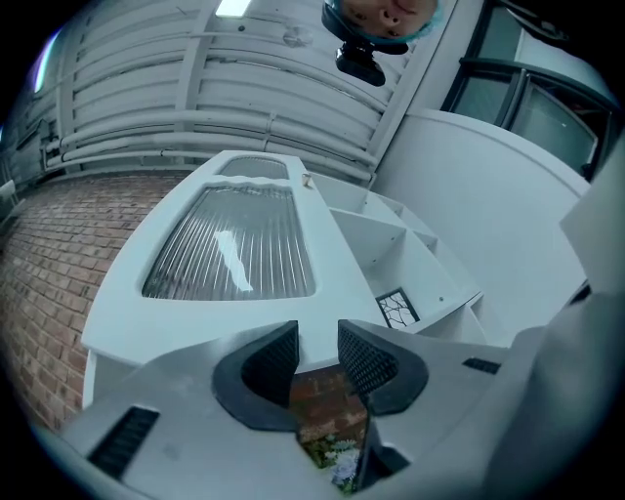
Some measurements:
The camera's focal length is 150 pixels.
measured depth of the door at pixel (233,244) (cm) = 15
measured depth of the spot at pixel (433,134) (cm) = 84
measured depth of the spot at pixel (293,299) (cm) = 12
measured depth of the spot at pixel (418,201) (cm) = 103
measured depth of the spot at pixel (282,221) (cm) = 19
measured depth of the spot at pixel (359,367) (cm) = 7
